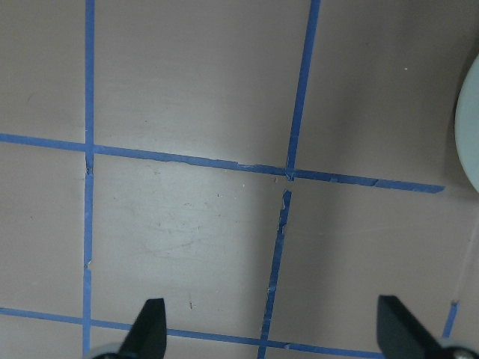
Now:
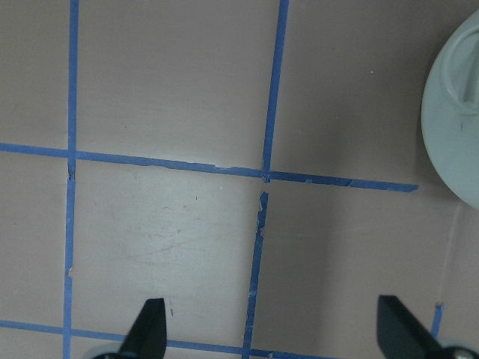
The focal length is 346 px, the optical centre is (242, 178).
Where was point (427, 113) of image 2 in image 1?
[462, 115]
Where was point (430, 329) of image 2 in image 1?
[444, 326]
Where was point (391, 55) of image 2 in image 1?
[427, 52]
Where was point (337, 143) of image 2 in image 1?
[365, 143]
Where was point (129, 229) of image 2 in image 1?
[149, 224]
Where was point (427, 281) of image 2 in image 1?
[445, 280]
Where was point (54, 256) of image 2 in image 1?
[72, 249]
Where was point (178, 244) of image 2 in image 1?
[198, 240]
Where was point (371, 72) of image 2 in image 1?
[405, 69]
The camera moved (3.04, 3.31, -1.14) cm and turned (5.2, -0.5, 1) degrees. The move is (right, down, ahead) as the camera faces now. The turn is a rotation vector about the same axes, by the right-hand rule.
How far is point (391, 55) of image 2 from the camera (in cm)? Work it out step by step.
In image 1: (427, 52)
Lens distortion: small
With the camera's turn undone = (427, 52) rotated by (-5.2, 0.5, -1) degrees = (424, 83)
Shift in x = 424 − 391 = 33 px
Pixels from centre = 424 − 242 = 182 px
Depth = (focal length × move right − pixels from centre × move ahead) / shift = (346 × 3.04 − 182 × (-1.14)) / 33 = (1051.84 − (-207.48)) / 33 = 1259.32 / 33 = 38.2 cm
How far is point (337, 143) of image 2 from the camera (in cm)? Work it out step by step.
In image 1: (365, 143)
Lens distortion: small
With the camera's turn undone = (365, 143) rotated by (-5.2, 0.5, -1) degrees = (367, 172)
Shift in x = 367 − 337 = 30 px
Pixels from centre = 367 − 242 = 125 px
Depth = (focal length × move right − pixels from centre × move ahead) / shift = (346 × 3.04 − 125 × (-1.14)) / 30 = (1051.84 − (-142.5)) / 30 = 1194.34 / 30 = 39.8 cm
